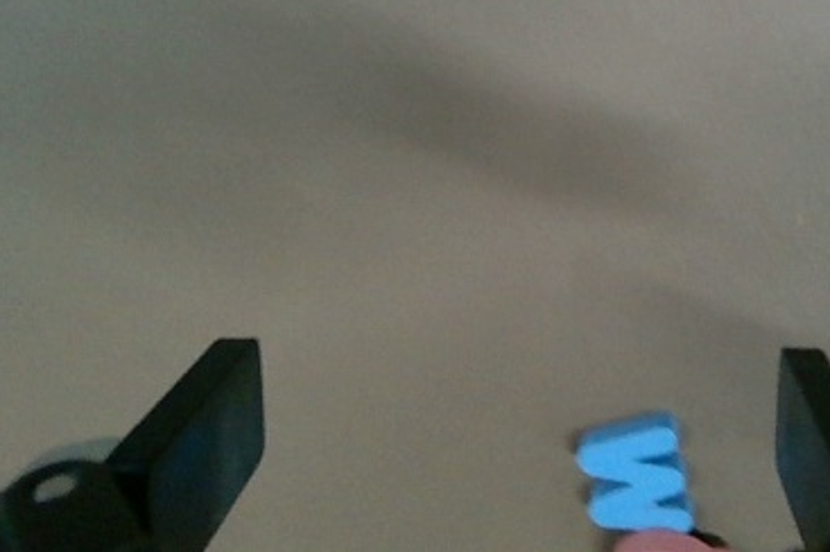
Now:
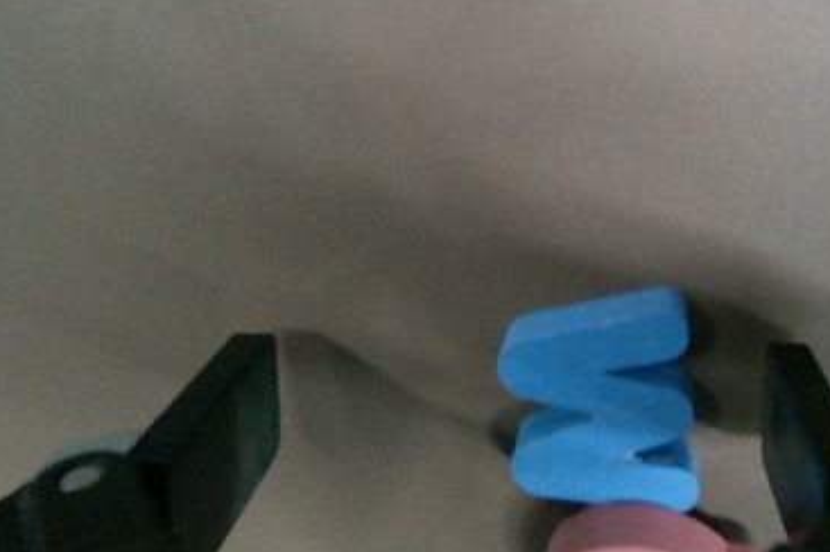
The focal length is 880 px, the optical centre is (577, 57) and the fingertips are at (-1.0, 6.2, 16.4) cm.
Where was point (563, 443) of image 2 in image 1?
[617, 499]
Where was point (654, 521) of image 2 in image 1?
[669, 538]
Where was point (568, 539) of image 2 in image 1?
[623, 551]
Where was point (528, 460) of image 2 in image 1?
[598, 509]
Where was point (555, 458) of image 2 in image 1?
[613, 508]
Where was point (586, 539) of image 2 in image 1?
[633, 550]
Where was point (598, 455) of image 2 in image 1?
[635, 505]
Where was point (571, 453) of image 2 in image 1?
[622, 504]
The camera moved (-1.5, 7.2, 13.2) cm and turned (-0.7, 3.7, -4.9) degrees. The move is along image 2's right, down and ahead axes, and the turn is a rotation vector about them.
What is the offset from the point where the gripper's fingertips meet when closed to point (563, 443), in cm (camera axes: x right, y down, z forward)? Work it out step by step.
Same point in image 1: (617, 499)
Lens distortion: too large to triangulate
Depth ≈ 14.5 cm
Right of the camera = (x - centre x) × depth / focal length = (563 - 577) × 14.5 / 880 = -0.2 cm
Down from the camera = (y - centre y) × depth / focal length = (443 - 57) × 14.5 / 880 = 6.4 cm
From the fingertips = (right, down, depth) - fingertips = (-0.2, 6.4, 14.5) - (-1.0, 6.2, 16.4) = (0.8, 0.2, -1.9) cm
Between the fingers? yes
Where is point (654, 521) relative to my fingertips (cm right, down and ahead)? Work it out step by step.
Same point in image 1: (669, 538)
Lens distortion: small
With the camera's turn undone = (669, 538) rotated by (0.7, -3.7, 4.9) degrees = (571, 526)
Disparity in x = 571 - 654 = -83 px
Pixels from centre = 571 - 577 = -6 px
Depth = (focal length × move right - pixels from centre × move ahead) / disparity = (880 × (-1.5) - (-6) × 13.2) / (-83) = (-1320 - (-79.2)) / (-83) = -1240.8 / (-83) = 14.9 cm
Right of the camera = (x - centre x) × depth / focal length = (654 - 577) × 14.9 / 880 = 1.3 cm
Down from the camera = (y - centre y) × depth / focal length = (521 - 57) × 14.9 / 880 = 7.9 cm
From the fingertips = (right, down, depth) - fingertips = (1.3, 7.9, 14.9) - (-1.0, 6.2, 16.4) = (2.3, 1.7, -1.5) cm
Between the fingers? maybe
